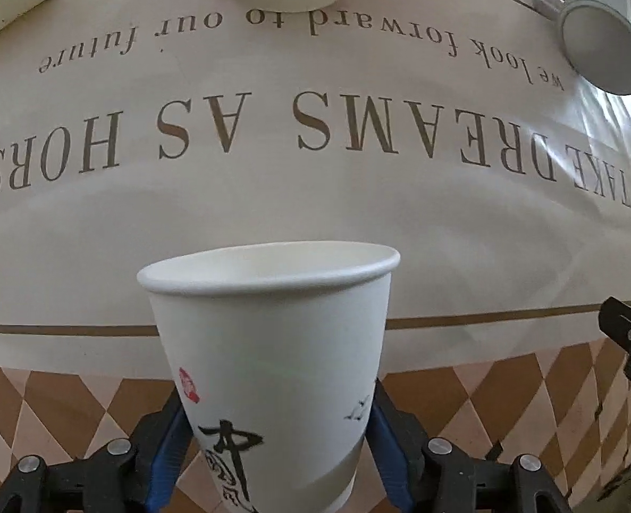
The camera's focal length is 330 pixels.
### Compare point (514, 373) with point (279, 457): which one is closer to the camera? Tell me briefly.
It looks like point (279, 457) is nearer.

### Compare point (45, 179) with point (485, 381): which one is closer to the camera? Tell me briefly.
It looks like point (45, 179) is nearer.

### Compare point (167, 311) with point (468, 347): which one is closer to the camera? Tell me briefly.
It looks like point (167, 311) is nearer.

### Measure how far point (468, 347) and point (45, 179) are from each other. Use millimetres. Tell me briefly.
224 millimetres or so.

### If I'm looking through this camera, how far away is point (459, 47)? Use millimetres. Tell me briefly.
144 millimetres from the camera.

